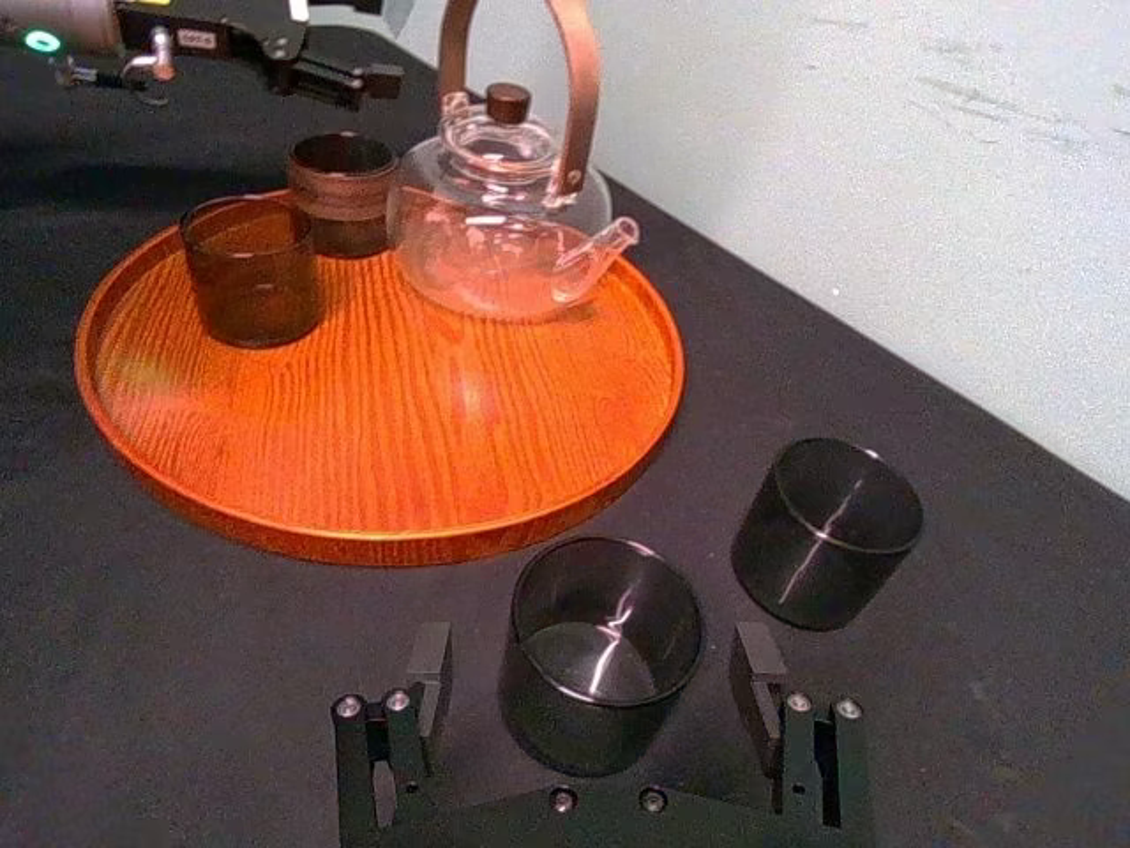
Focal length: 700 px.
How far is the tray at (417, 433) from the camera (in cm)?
33.8
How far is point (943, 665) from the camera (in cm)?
30.2
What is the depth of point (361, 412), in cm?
35.8
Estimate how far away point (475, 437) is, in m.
0.357
